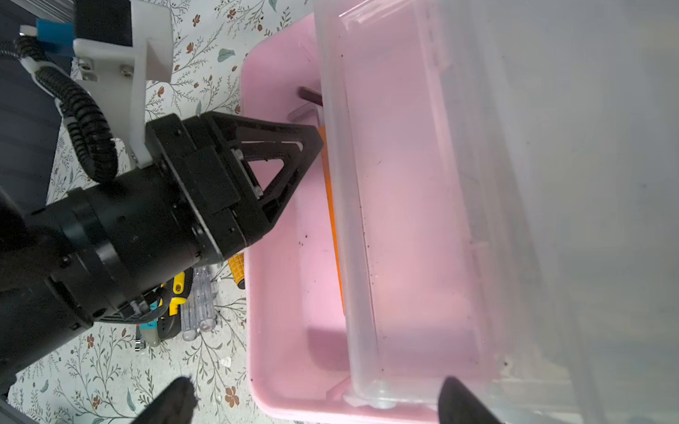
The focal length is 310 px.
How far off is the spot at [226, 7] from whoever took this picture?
41.2 cm

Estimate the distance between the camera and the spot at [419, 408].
15.3 cm

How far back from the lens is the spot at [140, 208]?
13.8 cm

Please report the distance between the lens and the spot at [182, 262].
15.2 cm

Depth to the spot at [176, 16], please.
46.4 cm

